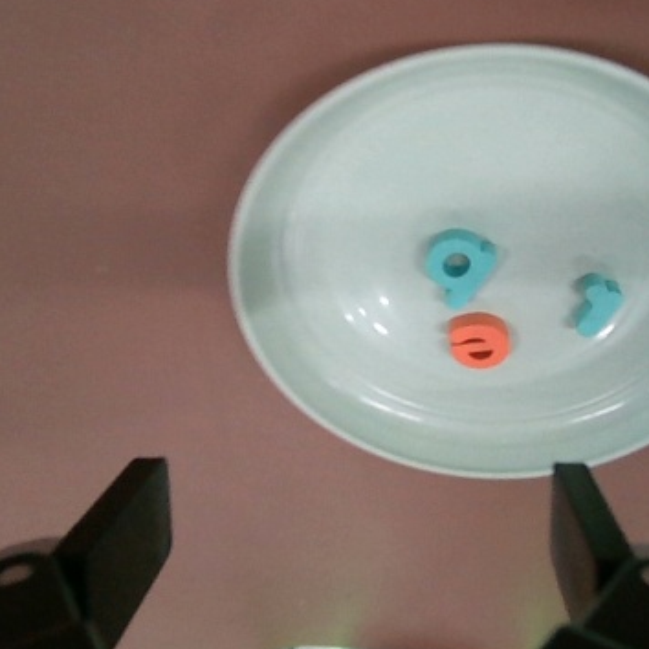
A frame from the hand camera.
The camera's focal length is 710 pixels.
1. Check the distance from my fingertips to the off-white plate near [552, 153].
My estimate: 138 mm.
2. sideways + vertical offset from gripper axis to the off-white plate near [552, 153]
The gripper should go 62 mm right and 74 mm up.
